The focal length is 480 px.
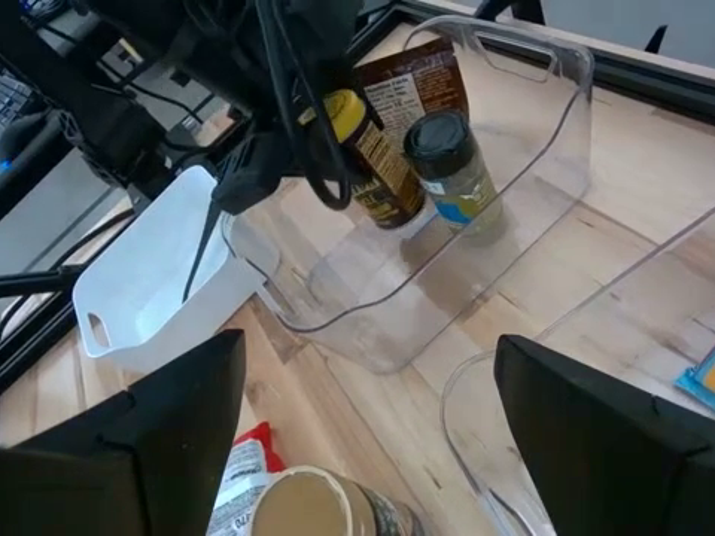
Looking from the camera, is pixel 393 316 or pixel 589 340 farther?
pixel 393 316

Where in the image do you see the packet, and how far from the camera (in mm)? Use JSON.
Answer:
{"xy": [405, 91], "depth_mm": 374}

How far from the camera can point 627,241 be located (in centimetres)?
34.0

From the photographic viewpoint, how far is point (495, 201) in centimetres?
36.8

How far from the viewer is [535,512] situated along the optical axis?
0.282m

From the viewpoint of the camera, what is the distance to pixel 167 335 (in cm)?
44.6

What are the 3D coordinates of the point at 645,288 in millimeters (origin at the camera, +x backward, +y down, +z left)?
(-319, 13, -184)

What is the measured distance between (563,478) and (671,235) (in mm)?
305

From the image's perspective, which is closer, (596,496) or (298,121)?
(596,496)

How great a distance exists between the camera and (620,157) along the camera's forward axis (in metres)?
0.376

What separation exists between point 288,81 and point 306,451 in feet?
0.872

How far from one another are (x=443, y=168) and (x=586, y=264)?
4.80 inches

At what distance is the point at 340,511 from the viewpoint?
221mm

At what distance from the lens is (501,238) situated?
0.387 m

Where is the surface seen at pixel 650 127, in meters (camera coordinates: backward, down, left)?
(-0.377, -0.106, -0.220)

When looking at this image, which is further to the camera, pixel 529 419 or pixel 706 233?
pixel 706 233

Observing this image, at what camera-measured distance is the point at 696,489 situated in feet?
0.190

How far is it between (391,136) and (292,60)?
0.138 metres
